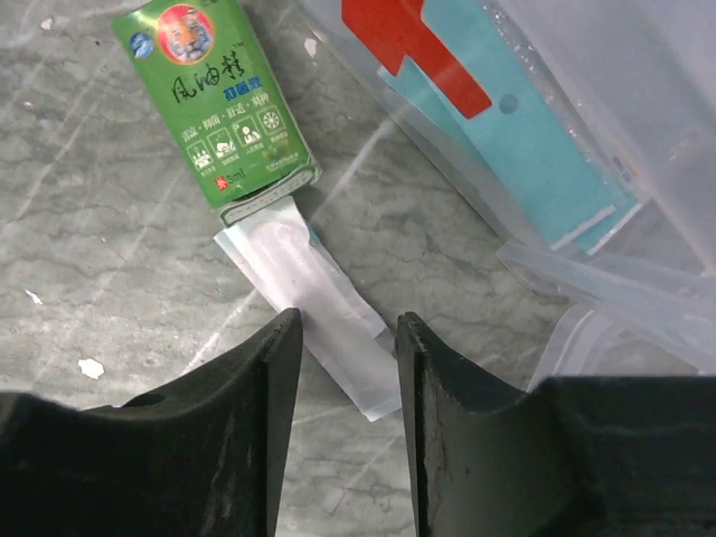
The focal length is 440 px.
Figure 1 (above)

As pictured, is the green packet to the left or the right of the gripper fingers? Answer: Left
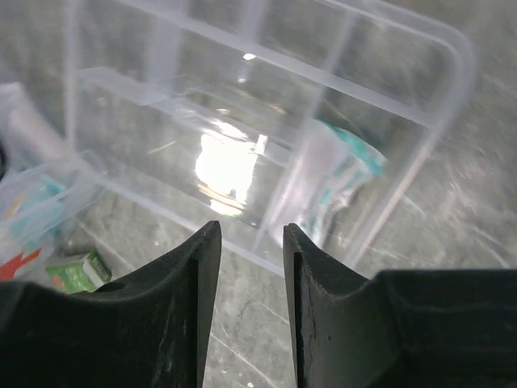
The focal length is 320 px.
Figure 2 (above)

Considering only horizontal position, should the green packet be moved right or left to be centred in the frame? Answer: Right
